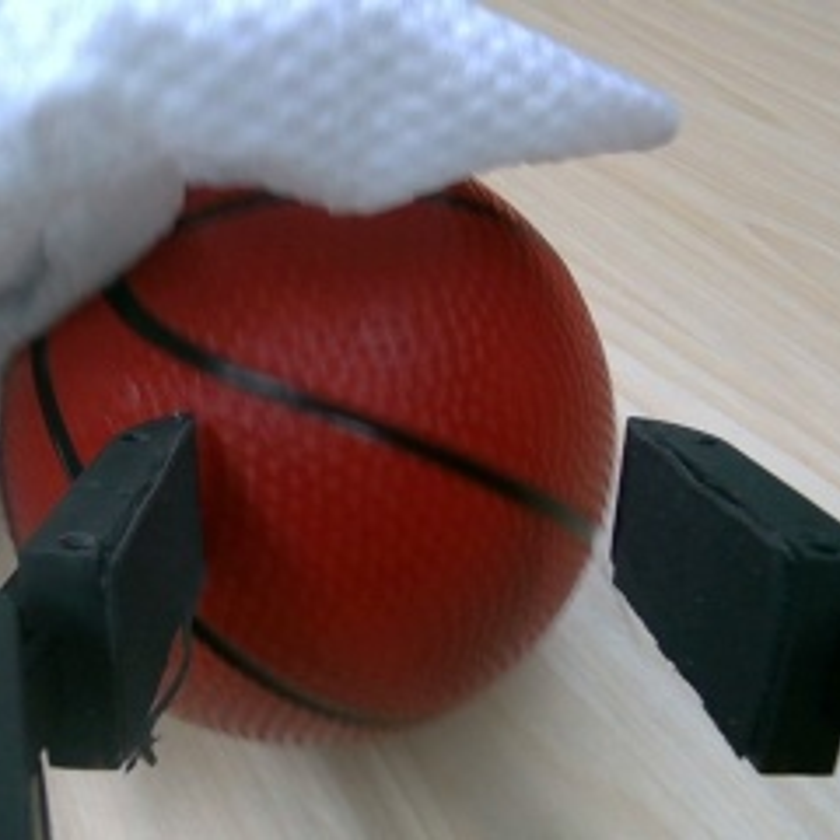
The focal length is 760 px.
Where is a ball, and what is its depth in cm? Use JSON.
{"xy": [337, 435], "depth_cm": 9.4}
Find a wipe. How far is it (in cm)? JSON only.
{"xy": [127, 120], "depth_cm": 9.3}
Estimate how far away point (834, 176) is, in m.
0.280
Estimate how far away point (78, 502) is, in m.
0.073
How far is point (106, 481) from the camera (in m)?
0.078
